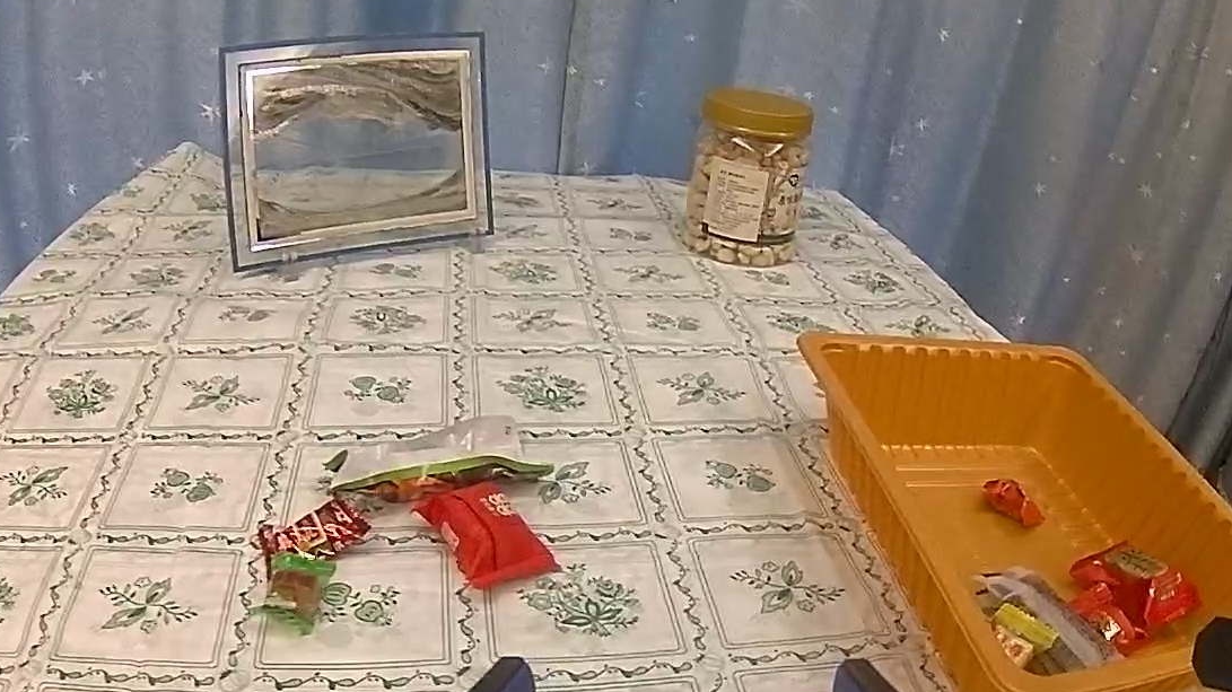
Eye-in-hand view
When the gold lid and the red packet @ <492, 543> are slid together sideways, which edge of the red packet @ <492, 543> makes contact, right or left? Right.
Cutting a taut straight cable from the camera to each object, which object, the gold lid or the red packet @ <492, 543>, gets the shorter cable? The red packet.
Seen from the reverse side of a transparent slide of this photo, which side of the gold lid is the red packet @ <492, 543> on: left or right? Right.
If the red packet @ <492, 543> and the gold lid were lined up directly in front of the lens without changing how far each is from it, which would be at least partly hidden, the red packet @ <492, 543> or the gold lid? The gold lid.
